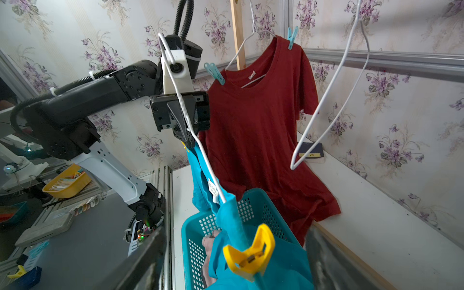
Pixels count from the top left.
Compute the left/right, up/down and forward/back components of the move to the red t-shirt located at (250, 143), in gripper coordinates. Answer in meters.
Right 0.05 metres, down 0.13 metres and forward 0.37 metres.
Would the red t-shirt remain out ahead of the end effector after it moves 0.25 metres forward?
Yes.
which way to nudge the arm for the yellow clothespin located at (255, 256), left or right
Right.
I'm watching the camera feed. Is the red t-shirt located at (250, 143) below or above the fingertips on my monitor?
Above.
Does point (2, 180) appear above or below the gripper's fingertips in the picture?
Above.
